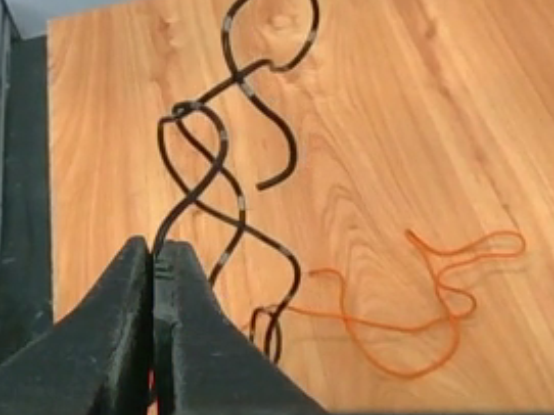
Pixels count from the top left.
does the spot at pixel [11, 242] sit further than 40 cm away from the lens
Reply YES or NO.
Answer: YES
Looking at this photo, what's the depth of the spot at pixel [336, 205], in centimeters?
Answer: around 49.9 cm
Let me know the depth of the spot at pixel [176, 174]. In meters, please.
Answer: around 0.528 m
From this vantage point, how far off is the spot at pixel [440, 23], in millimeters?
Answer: around 583 mm
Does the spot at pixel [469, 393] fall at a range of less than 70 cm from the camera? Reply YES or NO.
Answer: YES
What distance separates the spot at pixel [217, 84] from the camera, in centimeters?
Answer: around 57.4 cm
